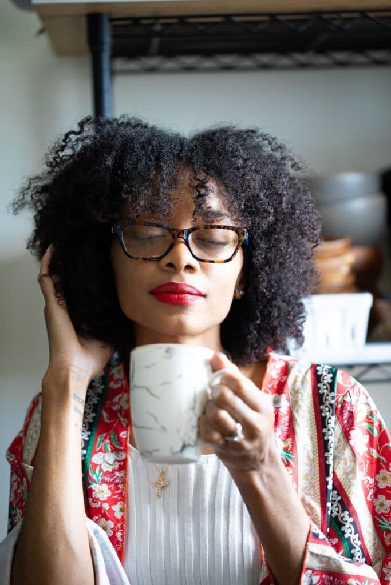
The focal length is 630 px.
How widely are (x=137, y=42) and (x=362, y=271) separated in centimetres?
66

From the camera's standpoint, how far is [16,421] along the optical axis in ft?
4.57

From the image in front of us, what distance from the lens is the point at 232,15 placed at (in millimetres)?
1145

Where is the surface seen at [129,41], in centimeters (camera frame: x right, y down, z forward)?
(-14, -52, 129)

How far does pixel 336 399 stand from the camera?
93 centimetres

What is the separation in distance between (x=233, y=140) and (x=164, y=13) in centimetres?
35

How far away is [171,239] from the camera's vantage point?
831mm

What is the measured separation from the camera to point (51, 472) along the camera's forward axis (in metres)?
0.81

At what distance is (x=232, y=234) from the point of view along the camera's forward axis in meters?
0.86

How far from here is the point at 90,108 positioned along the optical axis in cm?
135

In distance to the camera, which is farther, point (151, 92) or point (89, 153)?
point (151, 92)

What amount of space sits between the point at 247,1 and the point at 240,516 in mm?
843

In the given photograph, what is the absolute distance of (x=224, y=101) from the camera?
1.40 metres

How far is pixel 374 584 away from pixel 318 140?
3.12 feet

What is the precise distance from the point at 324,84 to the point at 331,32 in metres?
0.13

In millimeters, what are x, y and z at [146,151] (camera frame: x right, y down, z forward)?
(-69, -199, 880)

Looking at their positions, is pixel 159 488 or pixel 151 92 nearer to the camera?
pixel 159 488

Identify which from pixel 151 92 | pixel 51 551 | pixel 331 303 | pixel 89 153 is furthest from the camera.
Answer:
pixel 151 92

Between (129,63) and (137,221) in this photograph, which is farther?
(129,63)

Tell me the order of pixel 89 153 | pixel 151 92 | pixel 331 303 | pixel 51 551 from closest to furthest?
1. pixel 51 551
2. pixel 89 153
3. pixel 331 303
4. pixel 151 92

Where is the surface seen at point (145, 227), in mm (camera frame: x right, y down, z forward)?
(-67, -87, 837)

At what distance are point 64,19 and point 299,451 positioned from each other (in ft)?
2.78

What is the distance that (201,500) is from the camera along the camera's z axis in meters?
0.88
